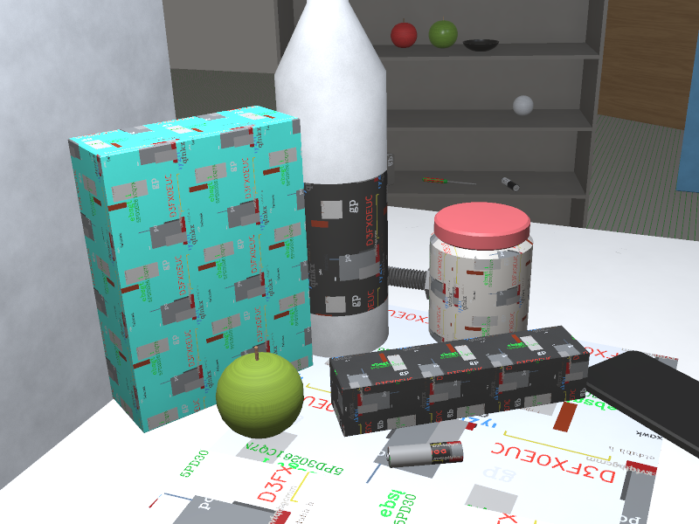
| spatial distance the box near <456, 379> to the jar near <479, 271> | 0.101 m |
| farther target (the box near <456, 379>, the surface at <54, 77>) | the surface at <54, 77> |
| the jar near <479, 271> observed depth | 0.629 m |
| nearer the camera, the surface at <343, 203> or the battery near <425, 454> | the battery near <425, 454> |
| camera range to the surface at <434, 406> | 0.575 m |
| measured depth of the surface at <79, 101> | 0.941 m |
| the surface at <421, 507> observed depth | 0.449 m |
